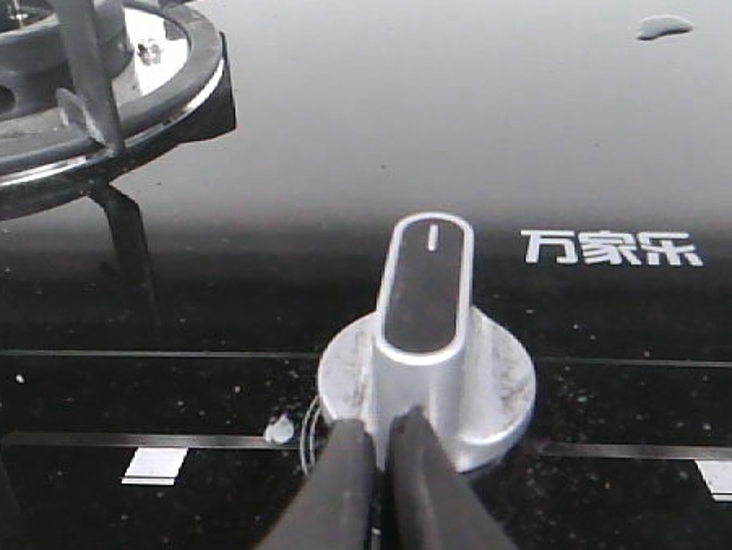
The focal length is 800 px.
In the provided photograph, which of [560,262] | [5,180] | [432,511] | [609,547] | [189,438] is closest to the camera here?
[432,511]

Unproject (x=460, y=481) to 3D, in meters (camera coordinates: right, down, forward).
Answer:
(0.011, 0.024, 0.094)

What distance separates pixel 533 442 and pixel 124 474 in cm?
8.3

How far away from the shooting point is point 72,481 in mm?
164

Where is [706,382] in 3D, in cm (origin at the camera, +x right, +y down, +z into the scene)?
(7.6, 2.4, 17.8)

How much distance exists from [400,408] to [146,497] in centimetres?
5.8

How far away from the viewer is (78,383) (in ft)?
0.61

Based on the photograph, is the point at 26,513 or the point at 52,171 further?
the point at 52,171

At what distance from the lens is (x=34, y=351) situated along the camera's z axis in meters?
0.19

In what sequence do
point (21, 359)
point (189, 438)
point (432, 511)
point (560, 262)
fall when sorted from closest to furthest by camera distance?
point (432, 511), point (189, 438), point (21, 359), point (560, 262)

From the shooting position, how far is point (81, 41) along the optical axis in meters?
0.23

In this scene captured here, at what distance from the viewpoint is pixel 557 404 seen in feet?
0.57

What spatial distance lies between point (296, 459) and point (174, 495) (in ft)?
0.08

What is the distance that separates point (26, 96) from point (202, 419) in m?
0.16

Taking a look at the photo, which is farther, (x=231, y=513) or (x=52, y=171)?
(x=52, y=171)

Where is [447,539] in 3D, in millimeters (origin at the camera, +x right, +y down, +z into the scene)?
(8, 26, 81)

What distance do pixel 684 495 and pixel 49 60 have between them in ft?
0.78

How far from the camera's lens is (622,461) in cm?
16.1

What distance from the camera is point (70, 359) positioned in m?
0.19

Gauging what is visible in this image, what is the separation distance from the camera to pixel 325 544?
0.08 metres

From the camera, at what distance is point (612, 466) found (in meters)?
0.16

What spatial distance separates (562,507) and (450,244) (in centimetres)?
5.4

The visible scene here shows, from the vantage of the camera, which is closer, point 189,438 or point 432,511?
point 432,511
